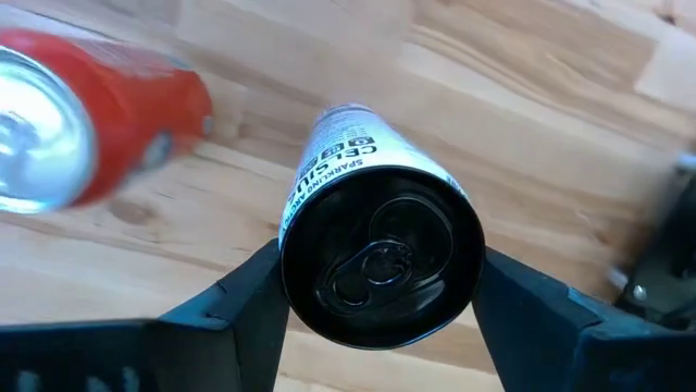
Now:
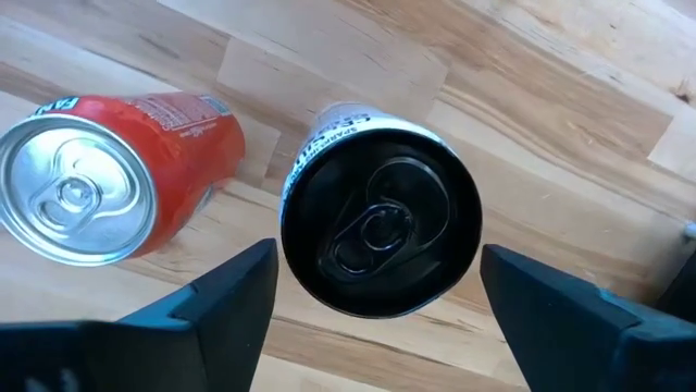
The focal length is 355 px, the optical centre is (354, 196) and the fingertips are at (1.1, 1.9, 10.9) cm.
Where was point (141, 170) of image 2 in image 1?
[81, 114]
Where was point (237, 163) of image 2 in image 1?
[203, 122]
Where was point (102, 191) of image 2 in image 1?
[35, 131]
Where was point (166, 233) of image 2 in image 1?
[111, 184]
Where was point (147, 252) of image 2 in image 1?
[89, 202]
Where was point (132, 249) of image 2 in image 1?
[68, 198]
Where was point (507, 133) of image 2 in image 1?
[483, 71]
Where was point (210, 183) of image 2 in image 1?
[166, 136]
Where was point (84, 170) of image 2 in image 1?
[14, 108]
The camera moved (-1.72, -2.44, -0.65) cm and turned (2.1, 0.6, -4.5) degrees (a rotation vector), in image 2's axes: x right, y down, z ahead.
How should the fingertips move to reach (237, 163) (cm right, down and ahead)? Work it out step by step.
Match in image 1: (203, 122)
Lens distortion: small
Without the rotation = (203, 122) rotated by (-2.1, -0.6, 4.5) degrees = (206, 123)
Shift in y = 123 - 163 = -40 px
Pixels from centre = 123 - 196 = -73 px
Depth = (focal length * move down - pixels from centre * move ahead) / shift = (355 * (-2.44) - (-73) * (-0.65)) / (-40) = (-866.2 - 47.45) / (-40) = -913.65 / (-40) = 22.8 cm
Right of the camera = (x - centre x) * depth / focal length = (237 - 354) * 22.8 / 355 = -7.5 cm
Down from the camera = (y - centre y) * depth / focal length = (163 - 196) * 22.8 / 355 = -2.1 cm
From the fingertips = (right, down, depth) - fingertips = (-7.5, -2.1, 22.8) - (1.1, 1.9, 10.9) = (-8.6, -4.0, 11.9) cm
Between the fingers? no
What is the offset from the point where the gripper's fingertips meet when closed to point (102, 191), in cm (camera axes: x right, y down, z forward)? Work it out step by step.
Match in image 1: (35, 131)
Lens distortion: small
Without the rotation = (35, 131) rotated by (-2.1, -0.6, 4.5) degrees = (36, 119)
Shift in y = 119 - 191 = -72 px
Pixels from centre = 119 - 196 = -77 px
Depth = (focal length * move down - pixels from centre * move ahead) / shift = (355 * (-2.44) - (-77) * (-0.65)) / (-72) = (-866.2 - 50.05) / (-72) = -916.25 / (-72) = 12.7 cm
Right of the camera = (x - centre x) * depth / focal length = (102 - 354) * 12.7 / 355 = -9.0 cm
Down from the camera = (y - centre y) * depth / focal length = (191 - 196) * 12.7 / 355 = -0.2 cm
From the fingertips = (right, down, depth) - fingertips = (-9.0, -0.2, 12.7) - (1.1, 1.9, 10.9) = (-10.1, -2.1, 1.8) cm
Between the fingers? no
